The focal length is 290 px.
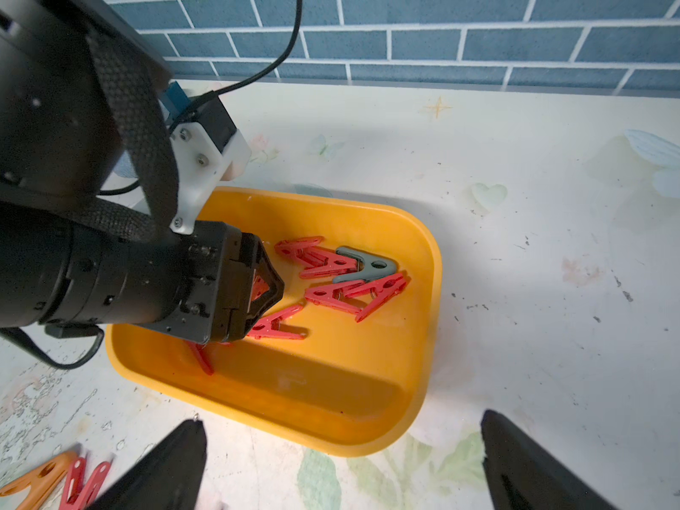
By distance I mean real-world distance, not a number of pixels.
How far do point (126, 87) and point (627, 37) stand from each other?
1.516ft

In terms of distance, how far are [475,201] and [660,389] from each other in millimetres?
194

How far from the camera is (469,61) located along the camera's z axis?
38.5 centimetres

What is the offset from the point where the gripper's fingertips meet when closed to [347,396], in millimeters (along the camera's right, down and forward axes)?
(8, 56, 140)

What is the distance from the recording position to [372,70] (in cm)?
43.7

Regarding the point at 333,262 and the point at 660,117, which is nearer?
the point at 333,262

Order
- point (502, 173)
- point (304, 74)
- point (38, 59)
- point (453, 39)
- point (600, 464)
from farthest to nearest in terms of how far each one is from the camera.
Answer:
1. point (304, 74)
2. point (453, 39)
3. point (502, 173)
4. point (600, 464)
5. point (38, 59)

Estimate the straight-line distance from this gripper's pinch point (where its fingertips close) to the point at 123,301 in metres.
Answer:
0.112

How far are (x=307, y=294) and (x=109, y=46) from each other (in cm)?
20.9

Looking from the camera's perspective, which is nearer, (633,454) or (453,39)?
(633,454)

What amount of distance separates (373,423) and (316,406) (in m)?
0.048

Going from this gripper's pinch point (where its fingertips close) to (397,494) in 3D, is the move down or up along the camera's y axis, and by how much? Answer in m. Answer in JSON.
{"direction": "down", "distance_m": 0.106}

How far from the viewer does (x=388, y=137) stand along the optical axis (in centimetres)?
36.4

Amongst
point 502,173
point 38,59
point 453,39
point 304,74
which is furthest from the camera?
point 304,74

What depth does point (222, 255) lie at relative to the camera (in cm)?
15.8

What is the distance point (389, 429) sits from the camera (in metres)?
0.166

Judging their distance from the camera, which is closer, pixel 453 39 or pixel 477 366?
pixel 477 366

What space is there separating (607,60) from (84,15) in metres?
0.471

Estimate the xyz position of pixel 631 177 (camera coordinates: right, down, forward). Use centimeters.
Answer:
(28.8, -7.1, 29.1)

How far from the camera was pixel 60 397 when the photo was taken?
0.885 ft

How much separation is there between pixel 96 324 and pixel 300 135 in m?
0.314

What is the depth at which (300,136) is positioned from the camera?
0.388 metres

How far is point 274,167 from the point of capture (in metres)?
0.370

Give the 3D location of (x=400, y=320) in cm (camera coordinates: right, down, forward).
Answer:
(5.4, 5.5, 25.6)

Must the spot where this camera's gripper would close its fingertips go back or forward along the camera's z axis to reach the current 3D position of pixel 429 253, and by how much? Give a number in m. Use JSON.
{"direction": "forward", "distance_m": 0.119}

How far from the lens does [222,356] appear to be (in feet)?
0.864

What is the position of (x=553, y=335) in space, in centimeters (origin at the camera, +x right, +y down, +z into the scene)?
(17.4, 6.1, 23.5)
